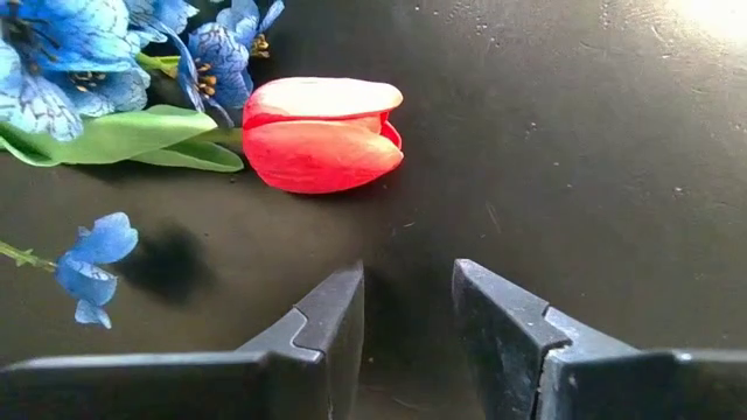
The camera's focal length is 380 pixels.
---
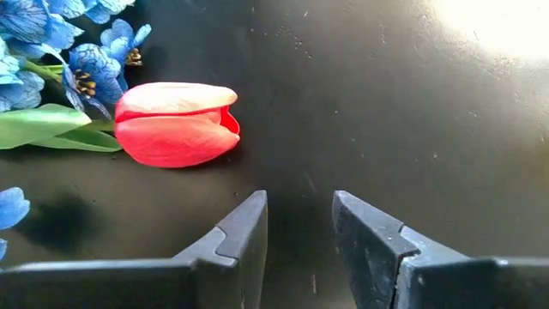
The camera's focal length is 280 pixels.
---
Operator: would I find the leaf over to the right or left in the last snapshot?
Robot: left
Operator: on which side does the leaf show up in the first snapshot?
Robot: left
